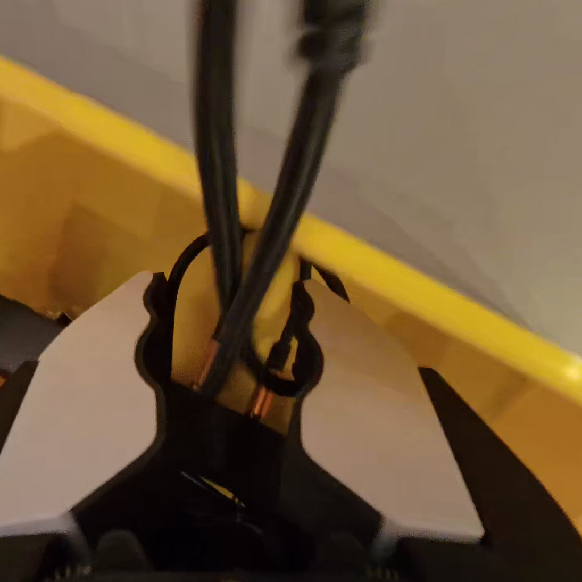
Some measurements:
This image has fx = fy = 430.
At what distance from the camera does pixel [217, 347] appear? Approx. 10.8cm.
distance from camera to pixel [417, 560]? Approx. 5.9cm.
Which of these two is further from the camera: pixel [68, 34], pixel [488, 456]? Pixel [68, 34].
